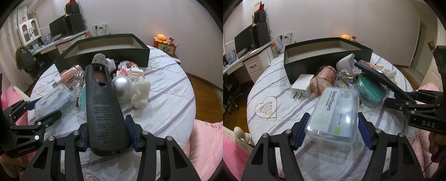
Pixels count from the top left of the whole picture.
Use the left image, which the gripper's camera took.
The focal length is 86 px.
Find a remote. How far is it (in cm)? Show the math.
Pixel: (104, 106)
Endpoints: (86, 110), (120, 106)
Size in pixels = √((120 - 86)² + (110 - 106)²) = 34 px
True size ≈ 4.2 cm
Depth = focal length × true size / size in pixels = 86 × 4.2 / 34 = 10.6 cm
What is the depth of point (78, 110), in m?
0.15
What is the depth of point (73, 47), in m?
0.32
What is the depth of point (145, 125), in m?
0.12
